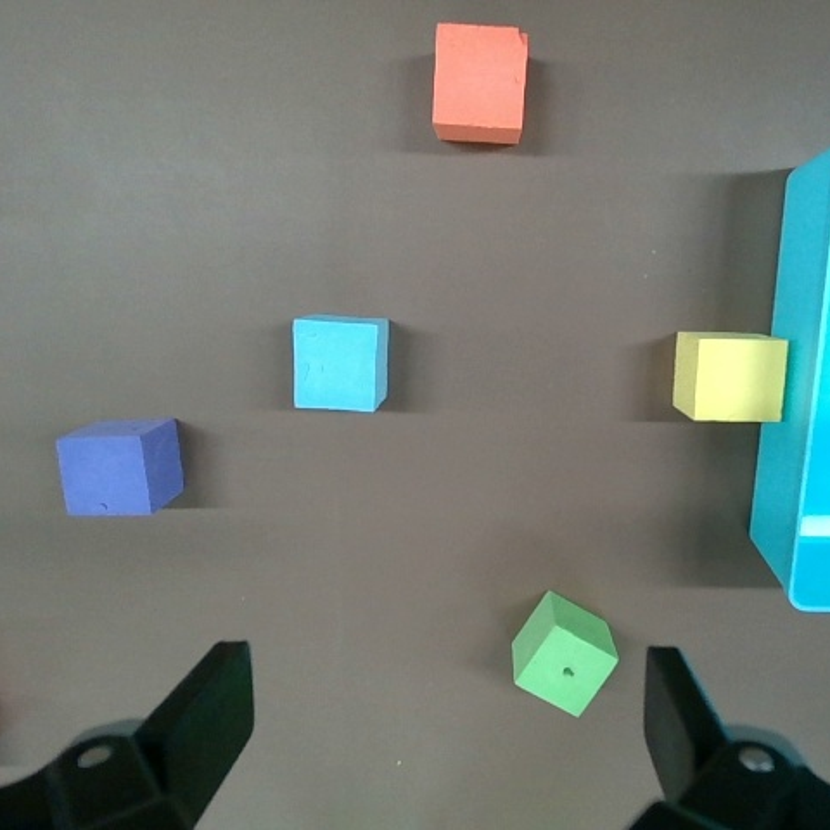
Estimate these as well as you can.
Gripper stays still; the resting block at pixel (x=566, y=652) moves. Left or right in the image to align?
left

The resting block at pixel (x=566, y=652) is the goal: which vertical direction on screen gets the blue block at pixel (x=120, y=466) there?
down

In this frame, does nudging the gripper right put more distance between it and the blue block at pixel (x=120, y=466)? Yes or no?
Yes

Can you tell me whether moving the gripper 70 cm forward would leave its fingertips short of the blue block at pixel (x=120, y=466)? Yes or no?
No

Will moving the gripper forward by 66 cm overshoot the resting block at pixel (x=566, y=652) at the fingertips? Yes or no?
Yes

